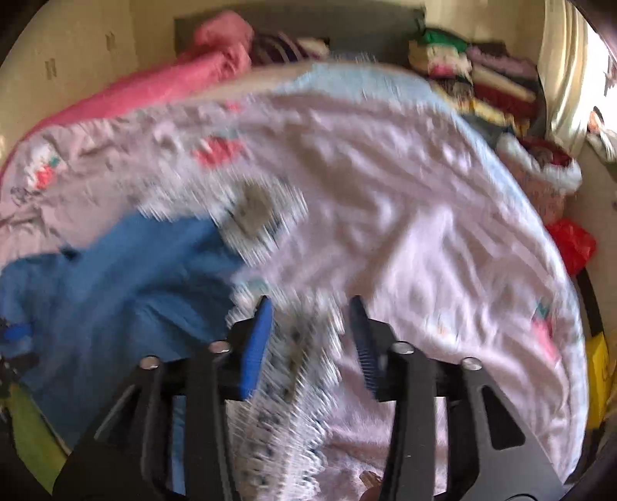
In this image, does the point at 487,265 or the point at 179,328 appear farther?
the point at 487,265

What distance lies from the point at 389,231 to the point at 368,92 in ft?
2.075

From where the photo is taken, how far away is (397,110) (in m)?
0.407

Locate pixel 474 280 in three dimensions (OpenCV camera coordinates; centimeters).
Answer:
(14.5, 2.6, 16.9)

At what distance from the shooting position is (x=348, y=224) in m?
0.207

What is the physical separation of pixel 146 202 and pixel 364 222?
0.826ft

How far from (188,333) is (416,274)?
0.554ft

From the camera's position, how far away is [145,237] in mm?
188

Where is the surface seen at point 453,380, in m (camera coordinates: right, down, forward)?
(0.050, 0.046, 0.063)

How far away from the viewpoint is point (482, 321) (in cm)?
14.8

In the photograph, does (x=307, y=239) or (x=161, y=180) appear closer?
(x=307, y=239)

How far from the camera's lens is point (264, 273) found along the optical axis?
0.177 meters

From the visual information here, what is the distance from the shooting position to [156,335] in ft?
0.440

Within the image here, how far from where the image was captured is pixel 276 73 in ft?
2.707

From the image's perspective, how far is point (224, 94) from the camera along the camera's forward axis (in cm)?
59.4

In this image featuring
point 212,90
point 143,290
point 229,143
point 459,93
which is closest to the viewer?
point 143,290

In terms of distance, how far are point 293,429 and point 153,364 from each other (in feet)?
0.292

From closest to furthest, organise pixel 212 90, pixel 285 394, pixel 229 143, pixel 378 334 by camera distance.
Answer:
1. pixel 378 334
2. pixel 285 394
3. pixel 229 143
4. pixel 212 90

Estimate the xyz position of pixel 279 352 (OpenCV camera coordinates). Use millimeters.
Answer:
(-18, 63, 136)

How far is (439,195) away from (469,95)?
134.3 centimetres

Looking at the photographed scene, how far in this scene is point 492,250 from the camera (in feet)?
0.582

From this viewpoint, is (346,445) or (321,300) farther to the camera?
(321,300)

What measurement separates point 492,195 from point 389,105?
31.7 centimetres
